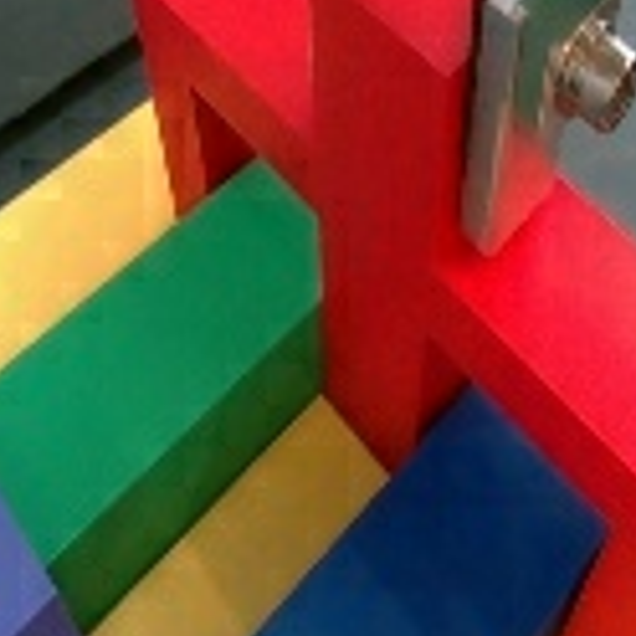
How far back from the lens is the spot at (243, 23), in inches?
7 inches
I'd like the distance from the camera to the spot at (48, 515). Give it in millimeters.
163 millimeters
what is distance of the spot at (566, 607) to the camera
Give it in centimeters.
16 centimeters
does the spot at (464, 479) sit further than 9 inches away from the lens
No
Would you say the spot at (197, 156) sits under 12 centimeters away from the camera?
No
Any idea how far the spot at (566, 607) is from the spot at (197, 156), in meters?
0.12 meters
